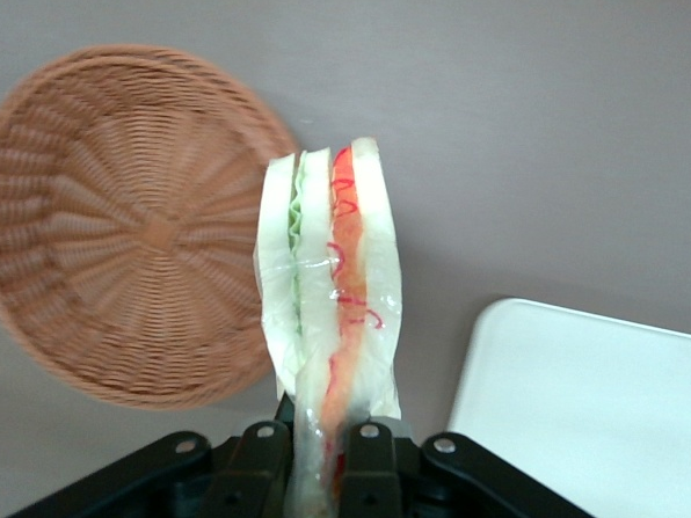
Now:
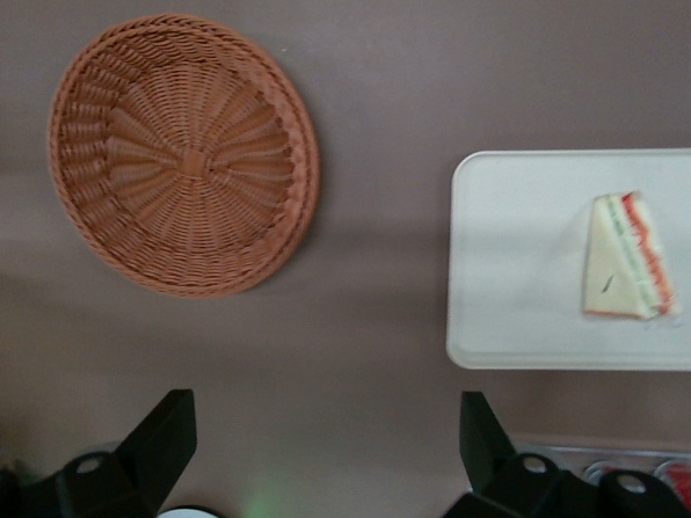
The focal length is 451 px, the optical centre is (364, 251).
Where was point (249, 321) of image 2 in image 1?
hidden
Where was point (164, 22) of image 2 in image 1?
[160, 58]
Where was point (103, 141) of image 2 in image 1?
[50, 179]
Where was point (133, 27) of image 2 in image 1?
[120, 55]
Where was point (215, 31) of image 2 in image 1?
[223, 85]
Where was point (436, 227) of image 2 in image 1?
[445, 373]
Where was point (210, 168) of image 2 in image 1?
[178, 243]
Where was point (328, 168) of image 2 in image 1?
hidden
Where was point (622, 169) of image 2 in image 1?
[684, 355]
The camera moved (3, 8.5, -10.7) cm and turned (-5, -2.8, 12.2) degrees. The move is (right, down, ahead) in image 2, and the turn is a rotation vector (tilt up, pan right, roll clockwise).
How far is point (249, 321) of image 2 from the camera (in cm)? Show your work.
Same point in image 1: hidden, so can't triangulate
Depth ~ 57.2 cm
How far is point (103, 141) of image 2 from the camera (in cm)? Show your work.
Same point in image 1: (50, 179)
Lens distortion: small
Without the rotation = (50, 179) rotated by (5, 2.8, -12.2) degrees = (66, 206)
Disparity in y = 206 - 141 = 65 px
Pixels from centre = 206 - 251 = -45 px
Depth = (focal length * move down - pixels from centre * move ahead) / disparity = (451 * 8.5 - (-45) * (-10.7)) / 65 = (3833.5 - 481.5) / 65 = 3352 / 65 = 51.6 cm
